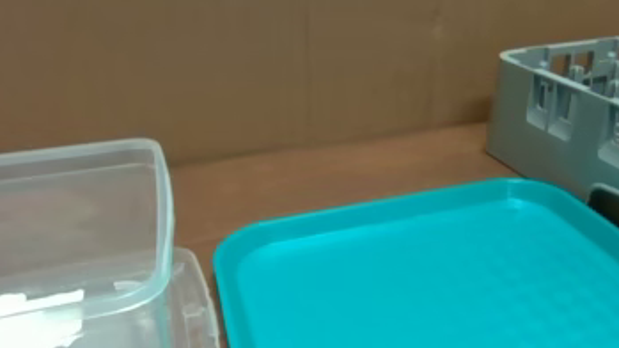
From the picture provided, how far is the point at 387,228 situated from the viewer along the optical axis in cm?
47.0

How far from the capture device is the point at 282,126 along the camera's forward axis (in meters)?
0.626

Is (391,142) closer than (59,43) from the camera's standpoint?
No

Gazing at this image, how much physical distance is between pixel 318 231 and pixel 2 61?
1.049 feet

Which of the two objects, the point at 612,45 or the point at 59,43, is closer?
the point at 59,43

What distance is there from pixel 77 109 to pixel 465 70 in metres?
0.406

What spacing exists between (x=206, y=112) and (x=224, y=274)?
0.770 ft

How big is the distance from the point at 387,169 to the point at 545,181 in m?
0.154

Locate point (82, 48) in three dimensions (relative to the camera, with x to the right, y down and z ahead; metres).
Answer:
(-0.202, -0.112, 0.553)

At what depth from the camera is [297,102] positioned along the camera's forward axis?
0.619 metres

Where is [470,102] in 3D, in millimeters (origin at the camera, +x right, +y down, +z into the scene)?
(190, -84, 668)

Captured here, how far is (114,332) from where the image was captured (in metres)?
0.245

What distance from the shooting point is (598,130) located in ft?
1.479

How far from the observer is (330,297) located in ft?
1.299

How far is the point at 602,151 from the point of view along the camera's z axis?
44.9 cm

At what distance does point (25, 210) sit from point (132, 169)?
2.85 inches

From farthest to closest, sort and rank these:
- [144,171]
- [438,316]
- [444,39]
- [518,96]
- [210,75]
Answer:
[444,39], [210,75], [518,96], [144,171], [438,316]

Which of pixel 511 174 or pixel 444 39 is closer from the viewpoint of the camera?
pixel 511 174

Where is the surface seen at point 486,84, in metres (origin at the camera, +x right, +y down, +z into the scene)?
(0.208, -0.105, 0.663)

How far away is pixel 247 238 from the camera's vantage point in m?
0.450

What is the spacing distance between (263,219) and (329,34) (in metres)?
0.212

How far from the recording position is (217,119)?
60.7cm

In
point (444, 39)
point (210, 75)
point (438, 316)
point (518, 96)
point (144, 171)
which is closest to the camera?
point (438, 316)
